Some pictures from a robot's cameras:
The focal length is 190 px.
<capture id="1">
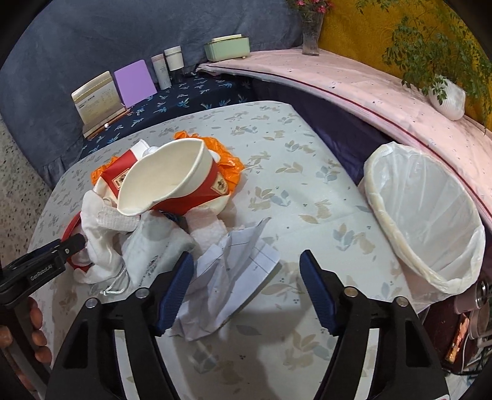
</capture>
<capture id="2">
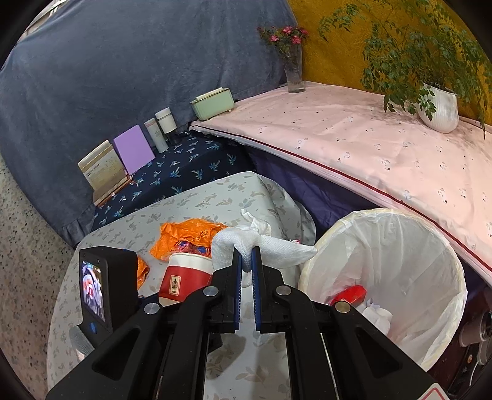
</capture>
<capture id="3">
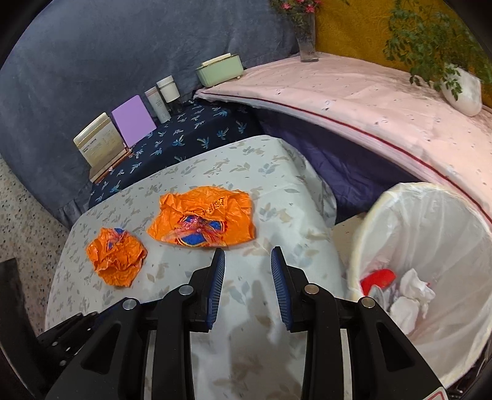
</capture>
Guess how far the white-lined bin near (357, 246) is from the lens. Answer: 0.158 metres
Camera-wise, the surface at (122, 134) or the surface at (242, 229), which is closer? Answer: the surface at (242, 229)
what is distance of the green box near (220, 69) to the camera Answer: 0.642 metres
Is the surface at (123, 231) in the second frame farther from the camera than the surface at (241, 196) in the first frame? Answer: yes
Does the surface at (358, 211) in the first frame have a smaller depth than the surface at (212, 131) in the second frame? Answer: yes
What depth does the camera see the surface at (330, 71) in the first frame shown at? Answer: 0.474 metres
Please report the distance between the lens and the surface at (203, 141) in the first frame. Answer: 0.111 metres
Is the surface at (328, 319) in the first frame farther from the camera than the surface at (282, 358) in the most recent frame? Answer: no
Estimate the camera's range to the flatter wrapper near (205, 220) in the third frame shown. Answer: 0.246 metres
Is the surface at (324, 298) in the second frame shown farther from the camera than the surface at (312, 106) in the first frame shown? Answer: no
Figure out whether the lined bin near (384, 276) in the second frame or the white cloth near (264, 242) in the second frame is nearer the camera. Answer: the white cloth
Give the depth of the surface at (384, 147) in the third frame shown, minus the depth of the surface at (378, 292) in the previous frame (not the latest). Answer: -0.084 metres
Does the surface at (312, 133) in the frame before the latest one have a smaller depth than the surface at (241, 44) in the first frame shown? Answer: yes
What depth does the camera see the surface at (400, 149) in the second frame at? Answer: 0.303 metres
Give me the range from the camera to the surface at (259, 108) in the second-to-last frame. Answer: 0.746 metres
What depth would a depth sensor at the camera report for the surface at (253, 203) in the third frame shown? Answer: 0.250 metres
